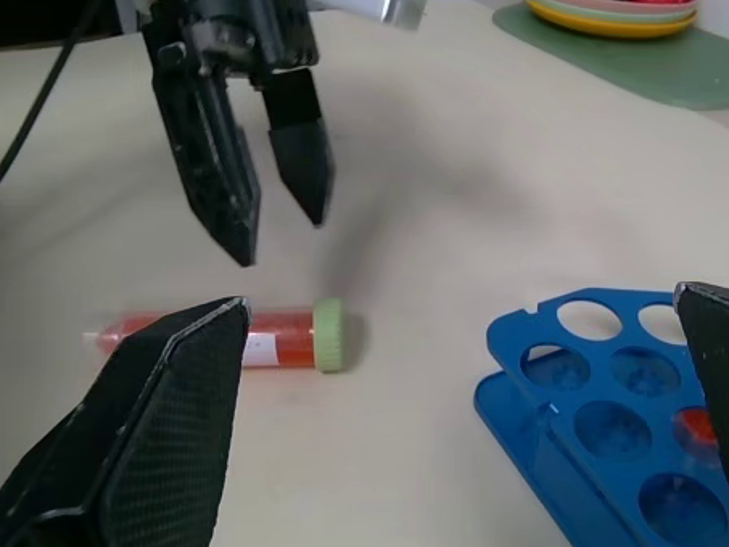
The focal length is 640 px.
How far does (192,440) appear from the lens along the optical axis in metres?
0.077

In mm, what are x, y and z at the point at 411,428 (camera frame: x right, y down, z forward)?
(21, 69, 282)

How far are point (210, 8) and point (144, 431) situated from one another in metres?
0.202

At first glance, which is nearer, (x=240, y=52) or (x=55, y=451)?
(x=55, y=451)

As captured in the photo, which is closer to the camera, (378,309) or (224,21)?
(224,21)

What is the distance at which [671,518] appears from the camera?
0.206 metres

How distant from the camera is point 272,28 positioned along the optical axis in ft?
0.790

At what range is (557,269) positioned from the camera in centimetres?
36.6

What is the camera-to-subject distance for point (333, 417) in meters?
0.286

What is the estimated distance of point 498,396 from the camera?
0.955ft

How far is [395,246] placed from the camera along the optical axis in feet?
1.247

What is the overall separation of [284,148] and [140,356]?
240mm

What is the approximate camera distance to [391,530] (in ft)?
0.807

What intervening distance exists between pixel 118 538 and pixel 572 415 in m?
0.200

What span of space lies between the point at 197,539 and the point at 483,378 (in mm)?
234

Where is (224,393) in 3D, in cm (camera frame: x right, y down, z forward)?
(-1.9, 1.7, 8.9)

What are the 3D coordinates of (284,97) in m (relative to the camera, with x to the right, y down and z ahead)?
(-0.036, -0.080, 0.291)

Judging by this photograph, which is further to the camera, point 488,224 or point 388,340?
point 488,224

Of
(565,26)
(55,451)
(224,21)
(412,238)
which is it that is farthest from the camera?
(565,26)

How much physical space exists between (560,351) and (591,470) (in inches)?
2.52

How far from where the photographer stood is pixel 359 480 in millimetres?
263

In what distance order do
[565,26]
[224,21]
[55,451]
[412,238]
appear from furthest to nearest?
1. [565,26]
2. [412,238]
3. [224,21]
4. [55,451]
